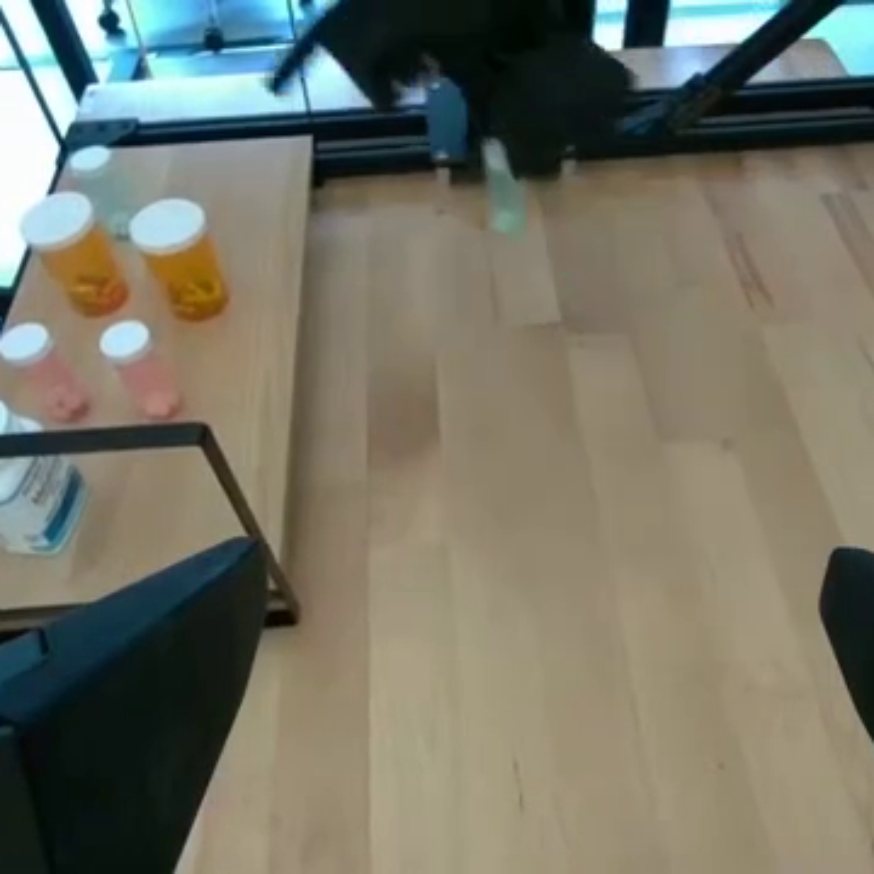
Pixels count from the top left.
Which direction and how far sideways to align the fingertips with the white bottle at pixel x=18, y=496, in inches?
9.2 in left
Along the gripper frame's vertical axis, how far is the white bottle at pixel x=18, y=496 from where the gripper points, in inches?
3.9 in down
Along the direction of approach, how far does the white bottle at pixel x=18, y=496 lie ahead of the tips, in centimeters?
about 25.2 cm
